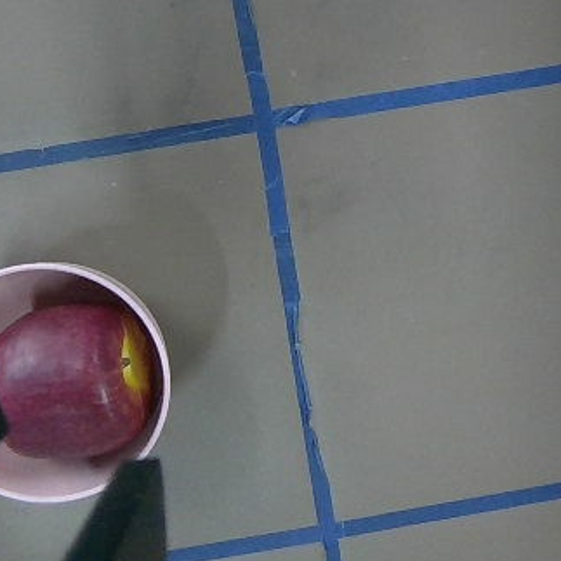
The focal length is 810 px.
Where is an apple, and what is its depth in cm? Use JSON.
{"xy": [72, 363], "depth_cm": 37.4}
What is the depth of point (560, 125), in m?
0.44
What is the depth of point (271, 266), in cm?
44.0
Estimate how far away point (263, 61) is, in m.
0.43
